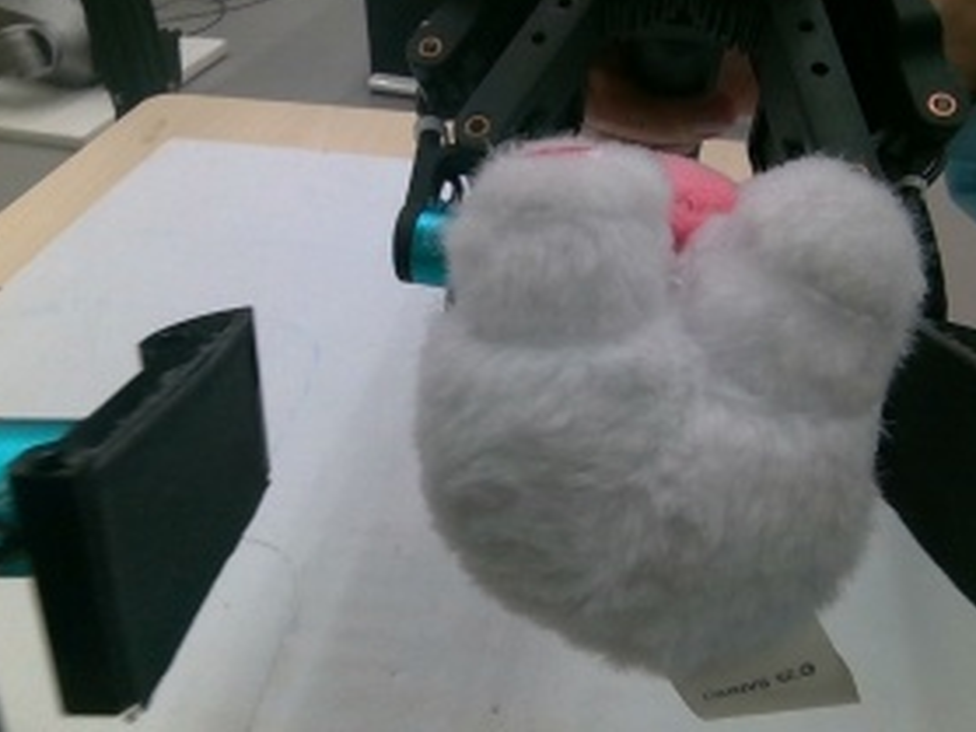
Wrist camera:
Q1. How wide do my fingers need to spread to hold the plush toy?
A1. approx. 0.035 m

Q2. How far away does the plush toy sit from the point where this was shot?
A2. approx. 0.057 m

